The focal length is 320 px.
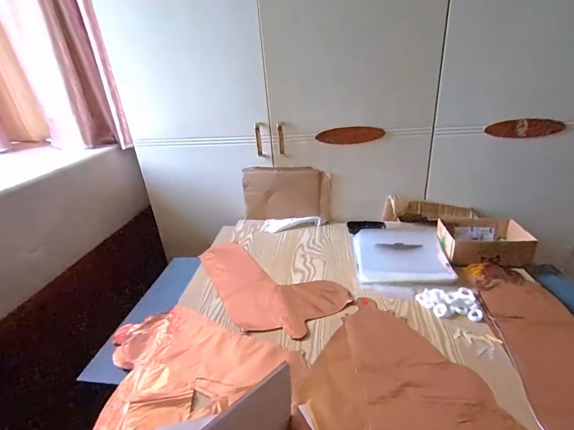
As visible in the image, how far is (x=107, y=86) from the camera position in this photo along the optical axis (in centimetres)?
113.8

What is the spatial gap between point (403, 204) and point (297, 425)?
754 millimetres

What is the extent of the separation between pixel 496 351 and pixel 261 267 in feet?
1.76

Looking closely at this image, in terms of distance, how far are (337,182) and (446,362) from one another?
59.0 centimetres

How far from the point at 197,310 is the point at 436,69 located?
2.864ft

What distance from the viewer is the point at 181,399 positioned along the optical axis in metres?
0.52

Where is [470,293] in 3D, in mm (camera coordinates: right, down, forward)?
(401, 171, 686)

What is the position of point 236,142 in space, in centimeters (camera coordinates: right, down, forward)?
(-18.6, -26.4, 115.1)

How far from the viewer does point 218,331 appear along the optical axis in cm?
64.6

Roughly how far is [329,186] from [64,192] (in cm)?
90.0

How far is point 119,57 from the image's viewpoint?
95.8 cm

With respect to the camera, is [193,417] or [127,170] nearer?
[193,417]

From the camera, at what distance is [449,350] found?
1.880 feet

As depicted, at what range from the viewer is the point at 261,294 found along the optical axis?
74.3 cm

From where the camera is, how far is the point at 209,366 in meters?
0.57

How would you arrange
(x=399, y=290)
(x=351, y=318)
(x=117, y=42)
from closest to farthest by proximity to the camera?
1. (x=351, y=318)
2. (x=399, y=290)
3. (x=117, y=42)

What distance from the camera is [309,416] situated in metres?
0.48

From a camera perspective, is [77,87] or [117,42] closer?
[117,42]

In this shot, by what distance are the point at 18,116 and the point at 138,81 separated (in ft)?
2.87

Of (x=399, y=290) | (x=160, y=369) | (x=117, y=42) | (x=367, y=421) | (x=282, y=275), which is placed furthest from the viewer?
(x=117, y=42)

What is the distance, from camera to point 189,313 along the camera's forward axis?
2.326ft

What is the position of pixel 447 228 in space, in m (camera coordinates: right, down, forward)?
(0.431, 0.035, 0.847)
